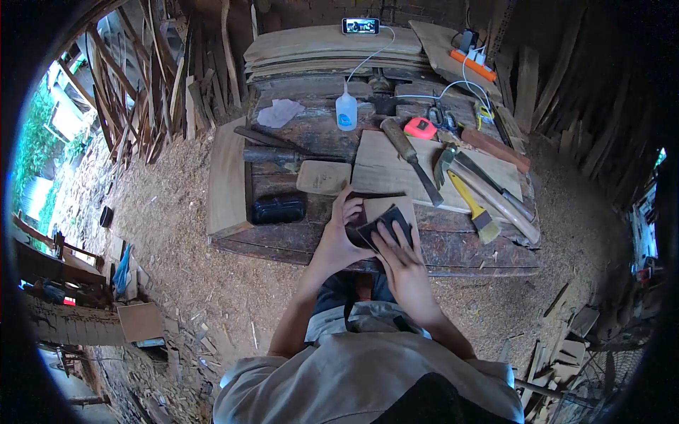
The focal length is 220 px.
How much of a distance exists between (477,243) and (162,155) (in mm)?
2573

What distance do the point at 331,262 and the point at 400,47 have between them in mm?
864

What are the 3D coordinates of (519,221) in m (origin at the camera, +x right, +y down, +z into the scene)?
(0.396, 0.014, 0.366)

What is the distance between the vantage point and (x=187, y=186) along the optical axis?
1.45 metres

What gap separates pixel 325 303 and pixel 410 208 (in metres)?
0.40

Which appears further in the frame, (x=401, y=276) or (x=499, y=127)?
(x=499, y=127)

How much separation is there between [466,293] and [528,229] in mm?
995

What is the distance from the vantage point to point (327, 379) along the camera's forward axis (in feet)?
0.71

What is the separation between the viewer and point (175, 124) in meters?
1.58

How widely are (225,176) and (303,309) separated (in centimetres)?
32.4

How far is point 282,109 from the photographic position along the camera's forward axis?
50.0 centimetres

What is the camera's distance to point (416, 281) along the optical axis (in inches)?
12.06

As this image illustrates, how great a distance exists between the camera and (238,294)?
47.41 inches

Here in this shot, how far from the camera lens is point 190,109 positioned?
148.5 cm

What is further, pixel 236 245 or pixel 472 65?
pixel 472 65

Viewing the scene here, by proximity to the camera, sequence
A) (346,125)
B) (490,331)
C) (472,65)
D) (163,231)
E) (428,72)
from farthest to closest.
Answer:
(163,231)
(490,331)
(428,72)
(472,65)
(346,125)

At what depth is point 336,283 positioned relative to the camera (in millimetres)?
660

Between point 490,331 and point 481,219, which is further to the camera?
point 490,331

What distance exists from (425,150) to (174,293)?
1.77 metres

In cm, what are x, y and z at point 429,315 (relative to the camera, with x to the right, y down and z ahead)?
(13.9, 16.1, 30.1)

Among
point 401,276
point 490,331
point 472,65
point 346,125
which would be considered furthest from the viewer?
point 490,331

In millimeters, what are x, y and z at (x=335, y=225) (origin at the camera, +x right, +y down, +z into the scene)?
(-12, 16, 354)

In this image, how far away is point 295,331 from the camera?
1.244ft
